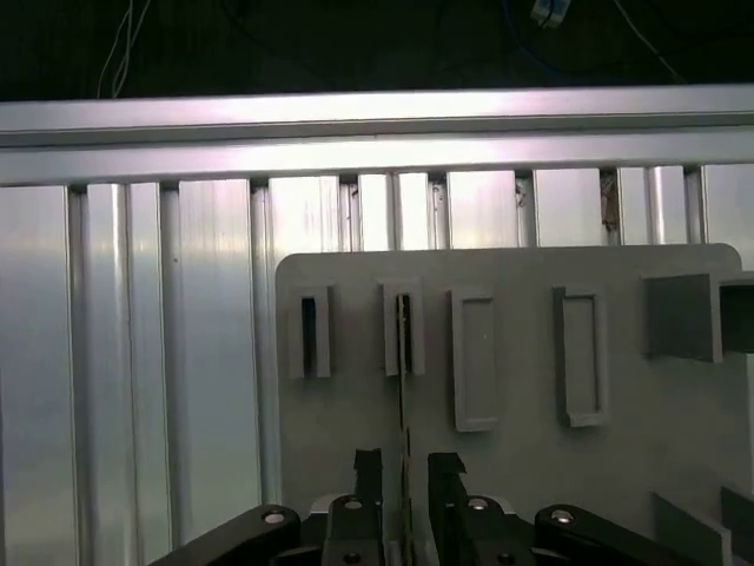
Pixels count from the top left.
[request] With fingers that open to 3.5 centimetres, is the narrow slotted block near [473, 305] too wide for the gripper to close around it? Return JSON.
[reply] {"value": false}
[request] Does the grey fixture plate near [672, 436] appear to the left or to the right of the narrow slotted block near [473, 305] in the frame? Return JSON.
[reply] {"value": "right"}
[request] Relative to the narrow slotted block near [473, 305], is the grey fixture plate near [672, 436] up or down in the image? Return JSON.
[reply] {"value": "down"}
